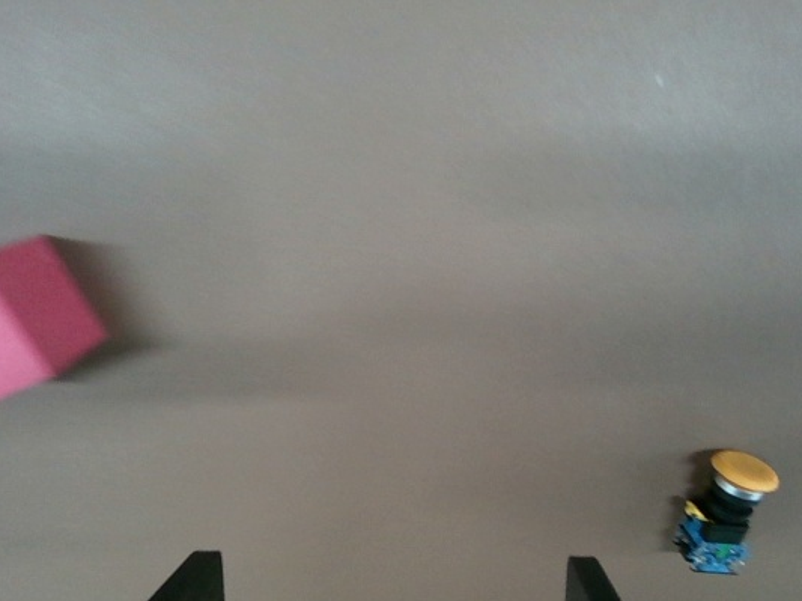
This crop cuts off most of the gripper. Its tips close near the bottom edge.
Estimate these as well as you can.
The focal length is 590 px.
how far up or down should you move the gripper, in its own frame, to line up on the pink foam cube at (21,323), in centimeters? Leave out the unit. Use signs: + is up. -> 7.4
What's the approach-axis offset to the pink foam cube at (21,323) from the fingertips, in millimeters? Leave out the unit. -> 97
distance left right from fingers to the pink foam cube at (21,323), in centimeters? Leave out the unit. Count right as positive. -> -17.1
